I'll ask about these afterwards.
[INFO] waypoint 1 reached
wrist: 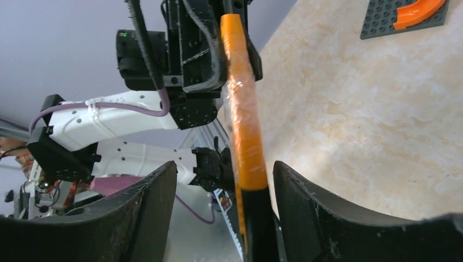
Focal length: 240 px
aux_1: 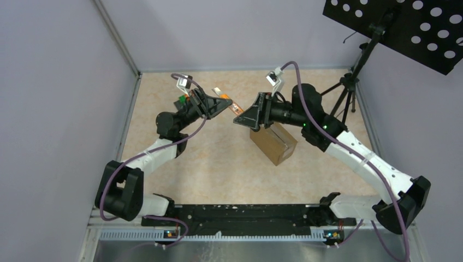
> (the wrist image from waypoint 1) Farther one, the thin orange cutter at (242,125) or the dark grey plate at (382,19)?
dark grey plate
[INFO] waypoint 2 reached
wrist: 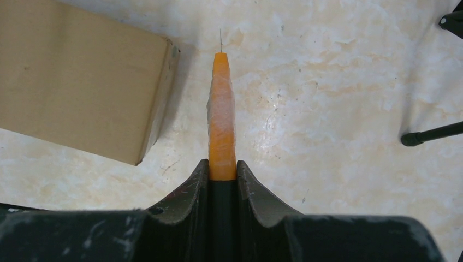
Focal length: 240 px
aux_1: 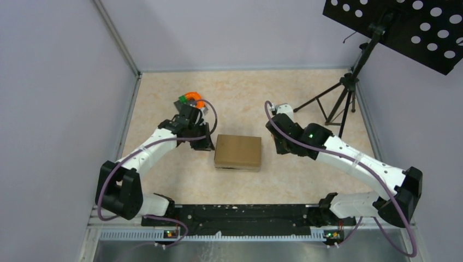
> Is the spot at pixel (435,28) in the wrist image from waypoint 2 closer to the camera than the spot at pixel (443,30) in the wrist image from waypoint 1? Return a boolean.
True
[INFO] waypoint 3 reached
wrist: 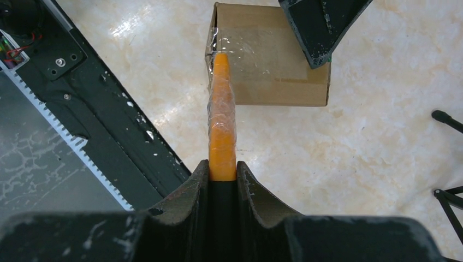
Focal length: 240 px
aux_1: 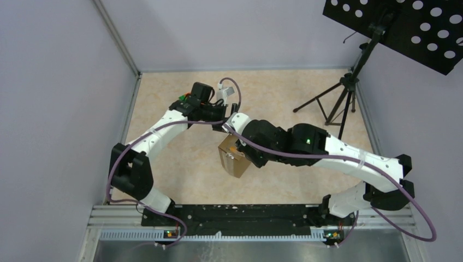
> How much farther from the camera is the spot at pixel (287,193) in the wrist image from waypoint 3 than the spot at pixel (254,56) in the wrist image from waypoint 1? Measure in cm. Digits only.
30.7
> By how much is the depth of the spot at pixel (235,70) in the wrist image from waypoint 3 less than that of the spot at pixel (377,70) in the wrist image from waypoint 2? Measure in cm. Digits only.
8.3
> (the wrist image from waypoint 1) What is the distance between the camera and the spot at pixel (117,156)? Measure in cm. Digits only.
42.8
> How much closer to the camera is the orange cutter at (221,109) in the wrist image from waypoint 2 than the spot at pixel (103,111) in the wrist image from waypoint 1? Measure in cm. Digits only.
19.5
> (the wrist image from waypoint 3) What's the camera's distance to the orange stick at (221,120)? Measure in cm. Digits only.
14.0
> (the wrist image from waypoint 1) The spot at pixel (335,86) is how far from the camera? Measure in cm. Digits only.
49.0
